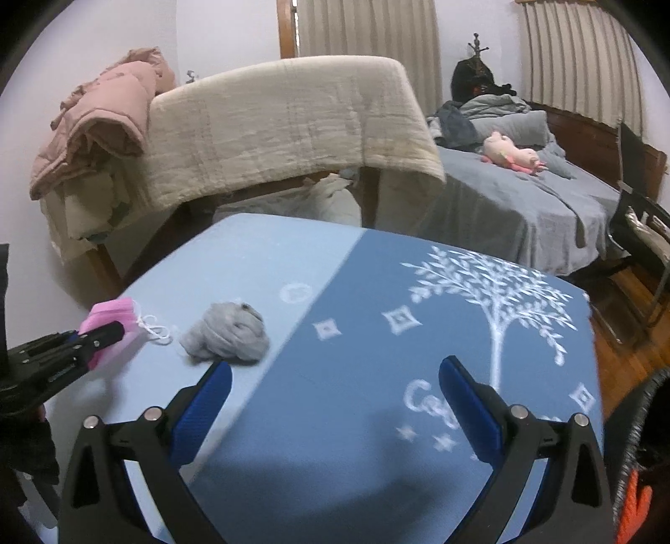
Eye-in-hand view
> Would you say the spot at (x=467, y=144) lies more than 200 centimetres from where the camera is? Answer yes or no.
no
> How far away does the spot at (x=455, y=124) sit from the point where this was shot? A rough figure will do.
Around 120 centimetres.
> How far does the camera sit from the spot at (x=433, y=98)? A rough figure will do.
It's roughly 207 centimetres from the lens.
